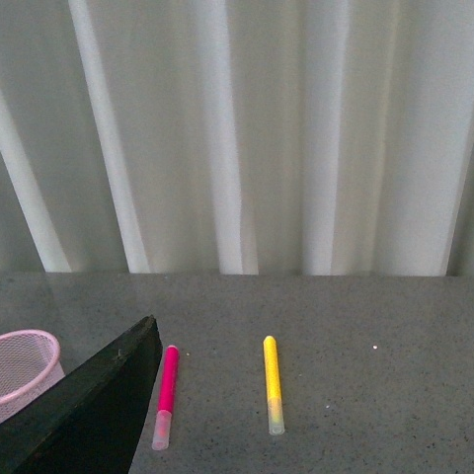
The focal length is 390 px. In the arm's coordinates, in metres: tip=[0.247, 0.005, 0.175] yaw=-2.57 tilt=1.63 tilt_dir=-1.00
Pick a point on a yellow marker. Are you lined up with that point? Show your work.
Yellow marker: at (275, 399)
Spot straight below the gripper: below the image
Error right in the image ~ -0.027 m
Error up in the image ~ 0.223 m
Image right, in the arm's axes = (cos(yaw), sin(yaw)) = (cos(-2.57), sin(-2.57)) = (-0.841, -0.541)
Image up, in the arm's axes = (-sin(yaw), cos(yaw)) = (0.541, -0.841)
Move = error right * image right + error up * image up = -0.027 * (-0.841, -0.541) + 0.223 * (0.541, -0.841) = (0.143, -0.173) m
New position = tip + move = (0.247, 0.005) + (0.143, -0.173) = (0.390, -0.168) m
Distance to move = sqrt(0.143**2 + (-0.173)**2) = 0.224 m
Lined up (within 0.02 m)? 0.224 >= 0.02, so no
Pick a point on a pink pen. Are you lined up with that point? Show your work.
Pink pen: at (171, 359)
Spot straight below the gripper: below the image
Error right in the image ~ -0.152 m
Error up in the image ~ 0.276 m
Image right, in the arm's axes = (cos(yaw), sin(yaw)) = (cos(-2.57), sin(-2.57)) = (-0.841, -0.541)
Image up, in the arm's axes = (-sin(yaw), cos(yaw)) = (0.541, -0.841)
Move = error right * image right + error up * image up = -0.152 * (-0.841, -0.541) + 0.276 * (0.541, -0.841) = (0.277, -0.150) m
New position = tip + move = (0.247, 0.005) + (0.277, -0.150) = (0.524, -0.145) m
Distance to move = sqrt(0.277**2 + (-0.150)**2) = 0.315 m
Lined up (within 0.02 m)? 0.315 >= 0.02, so no
